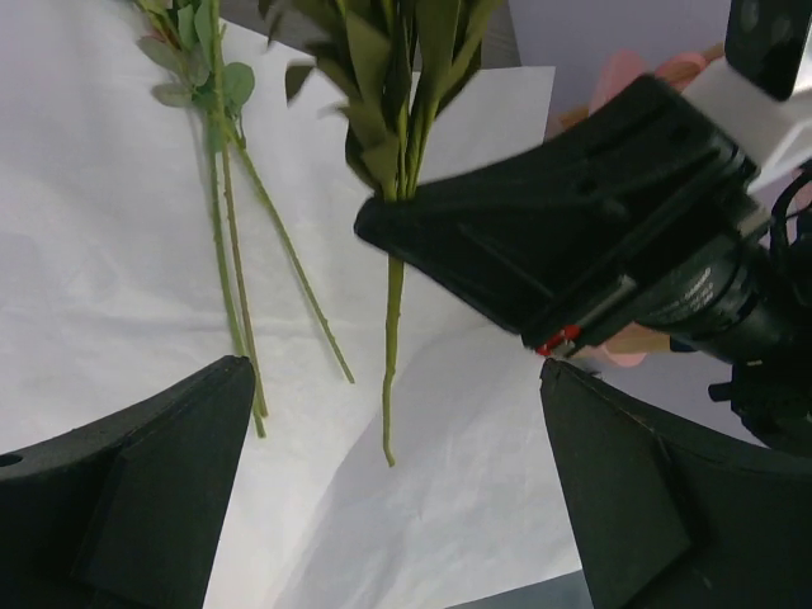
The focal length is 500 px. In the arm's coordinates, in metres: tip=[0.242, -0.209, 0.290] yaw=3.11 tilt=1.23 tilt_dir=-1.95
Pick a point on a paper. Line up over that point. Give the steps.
Paper: at (111, 298)
Spot straight below the gripper: (122, 394)
Gap right in the picture ≈ -0.015 m
Gap up in the picture ≈ 0.065 m
Picture right, in the arm's axes = (cos(yaw), sin(yaw)) = (cos(3.11), sin(3.11)) = (-1.000, 0.032)
Picture up, in the arm's axes = (-sin(yaw), cos(yaw)) = (-0.032, -1.000)
Move = gap right × picture right + gap up × picture up = -0.015 × (-1.000, 0.032) + 0.065 × (-0.032, -1.000) = (0.013, -0.065) m
Target = tip + move = (0.242, -0.209) + (0.013, -0.065) = (0.255, -0.274) m
Length of the move = √(0.013² + (-0.065)²) = 0.066 m
Lined up before the move (within 0.02 m)? 0.066 ≥ 0.02, so no
